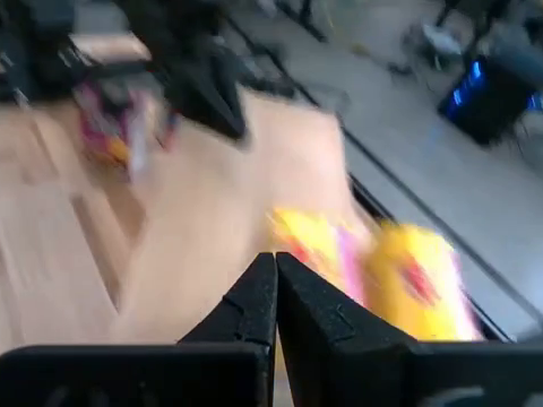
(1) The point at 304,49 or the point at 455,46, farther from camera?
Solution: The point at 455,46.
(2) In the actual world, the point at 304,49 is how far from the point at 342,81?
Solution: 0.52 m.
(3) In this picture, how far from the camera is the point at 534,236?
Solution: 2.19 m.
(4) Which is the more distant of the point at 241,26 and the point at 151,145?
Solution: The point at 241,26.
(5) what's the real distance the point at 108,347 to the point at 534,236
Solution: 2.63 m.
